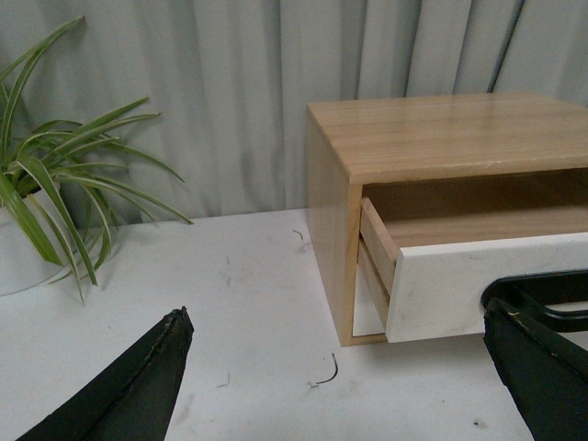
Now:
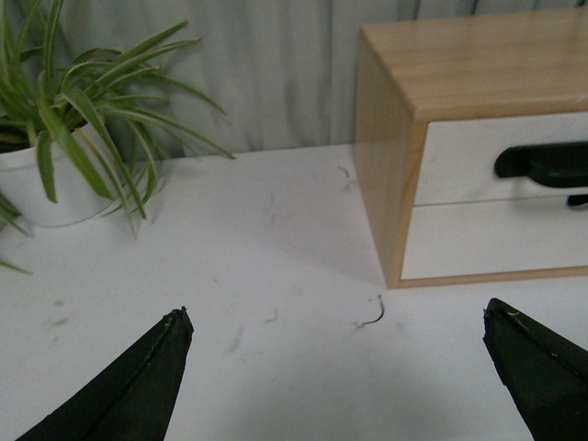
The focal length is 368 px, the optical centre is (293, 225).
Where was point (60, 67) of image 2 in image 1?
[18, 137]
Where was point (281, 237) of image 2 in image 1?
[236, 299]
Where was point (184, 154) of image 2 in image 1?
[141, 220]
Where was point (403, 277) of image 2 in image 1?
[355, 333]
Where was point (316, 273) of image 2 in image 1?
[270, 334]
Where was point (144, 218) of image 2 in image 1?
[95, 284]
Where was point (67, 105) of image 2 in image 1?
[21, 172]
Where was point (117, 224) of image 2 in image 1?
[64, 291]
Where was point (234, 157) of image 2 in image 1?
[192, 222]
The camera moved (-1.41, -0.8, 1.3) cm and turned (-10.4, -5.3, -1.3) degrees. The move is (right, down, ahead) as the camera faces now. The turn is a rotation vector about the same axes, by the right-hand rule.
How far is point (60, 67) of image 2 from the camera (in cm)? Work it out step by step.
In image 1: (18, 137)
Lens distortion: small
With the camera's turn undone = (18, 137) rotated by (10.4, 5.3, 1.3) degrees = (56, 65)
Parallax in x = 56 − 60 = -4 px, too small to triangulate
Depth by eye ≈ 48.7 cm
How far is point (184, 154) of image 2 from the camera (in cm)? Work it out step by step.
In image 1: (141, 220)
Lens distortion: small
With the camera's turn undone = (141, 220) rotated by (10.4, 5.3, 1.3) degrees = (178, 150)
Parallax in x = 178 − 184 = -6 px, too small to triangulate
Depth by eye ≈ 61.0 cm
